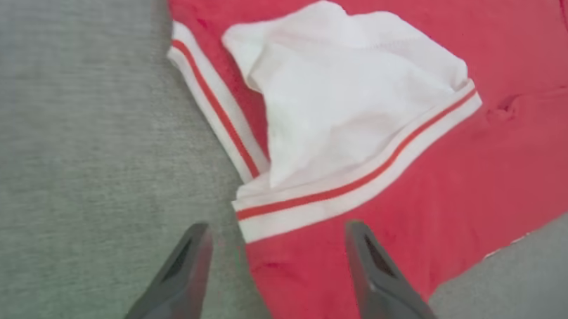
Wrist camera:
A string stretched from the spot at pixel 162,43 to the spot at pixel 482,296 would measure 23.7 centimetres.
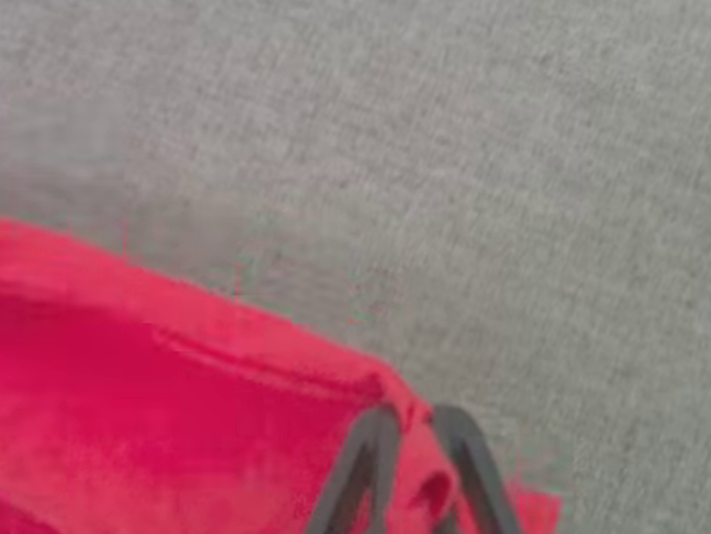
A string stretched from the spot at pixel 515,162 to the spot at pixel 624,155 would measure 2.5 centimetres.
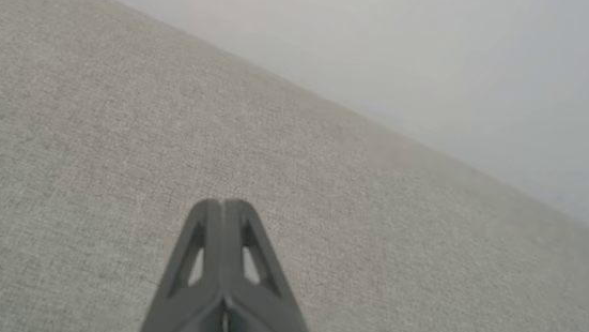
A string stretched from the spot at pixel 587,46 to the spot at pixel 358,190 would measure 47.6 centimetres.
